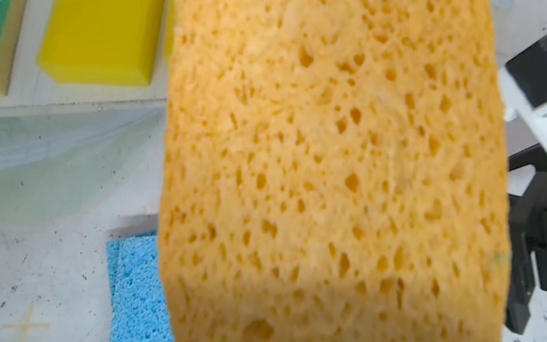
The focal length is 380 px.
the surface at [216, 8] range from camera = 7 centimeters.
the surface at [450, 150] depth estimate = 7 centimeters.
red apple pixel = No red apple in view.
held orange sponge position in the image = [336, 134]
